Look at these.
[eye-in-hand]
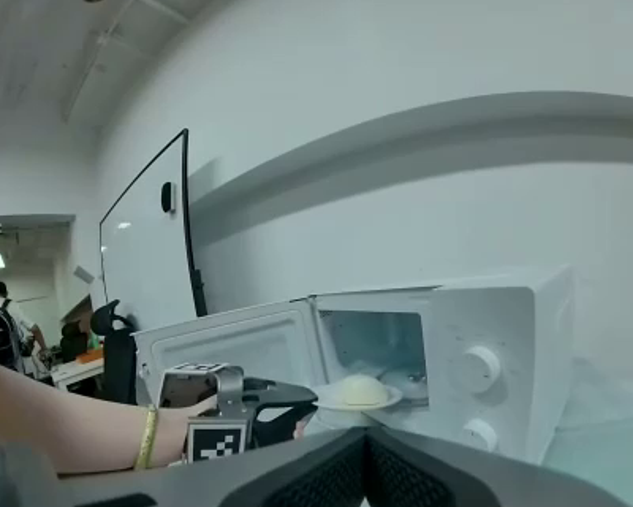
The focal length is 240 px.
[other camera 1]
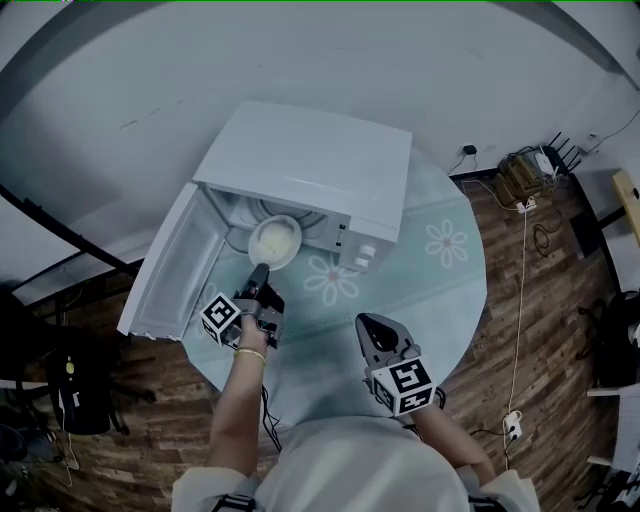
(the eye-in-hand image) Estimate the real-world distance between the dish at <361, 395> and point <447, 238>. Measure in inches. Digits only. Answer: 24.0
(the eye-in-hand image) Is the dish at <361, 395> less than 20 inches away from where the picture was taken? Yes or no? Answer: yes
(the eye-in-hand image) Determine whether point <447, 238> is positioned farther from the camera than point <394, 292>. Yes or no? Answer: yes
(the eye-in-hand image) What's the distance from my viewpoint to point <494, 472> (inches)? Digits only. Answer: 1.7
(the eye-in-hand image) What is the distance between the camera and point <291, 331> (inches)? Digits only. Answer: 19.5
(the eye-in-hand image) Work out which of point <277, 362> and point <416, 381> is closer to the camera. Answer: point <416, 381>
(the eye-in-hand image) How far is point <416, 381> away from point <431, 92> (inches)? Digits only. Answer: 30.0
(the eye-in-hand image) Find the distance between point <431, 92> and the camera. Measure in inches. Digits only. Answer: 23.7
